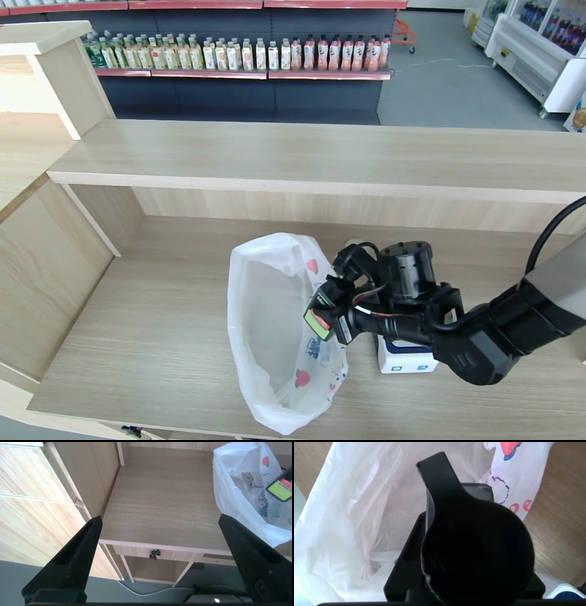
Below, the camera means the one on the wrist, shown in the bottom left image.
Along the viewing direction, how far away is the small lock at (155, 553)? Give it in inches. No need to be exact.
17 in

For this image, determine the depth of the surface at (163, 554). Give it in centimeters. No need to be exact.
48 cm

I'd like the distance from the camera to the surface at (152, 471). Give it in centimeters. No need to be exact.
55 cm

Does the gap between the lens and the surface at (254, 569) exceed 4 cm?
Yep

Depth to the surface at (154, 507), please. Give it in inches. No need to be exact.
18 in

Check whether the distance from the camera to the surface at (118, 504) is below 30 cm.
Nope

